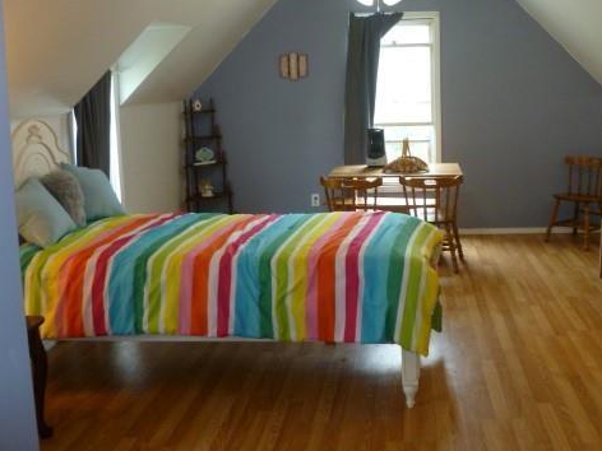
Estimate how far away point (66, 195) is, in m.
3.468
